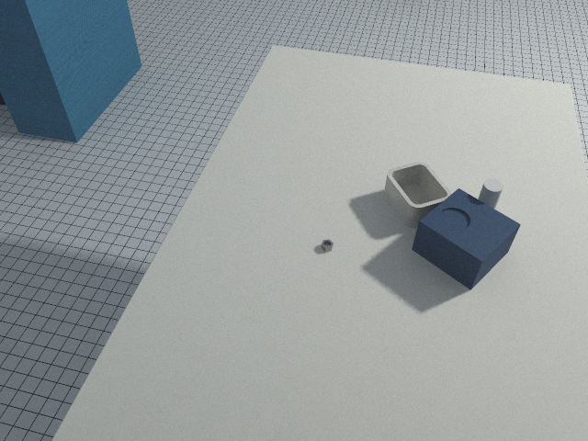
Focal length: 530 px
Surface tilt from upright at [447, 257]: 0 degrees
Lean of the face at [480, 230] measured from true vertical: 90 degrees
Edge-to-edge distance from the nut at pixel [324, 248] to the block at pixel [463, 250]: 5 in
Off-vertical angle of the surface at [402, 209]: 0 degrees
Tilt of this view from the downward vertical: 43 degrees
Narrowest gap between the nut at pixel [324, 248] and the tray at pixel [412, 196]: 5 in
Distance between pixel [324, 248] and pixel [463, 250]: 8 in
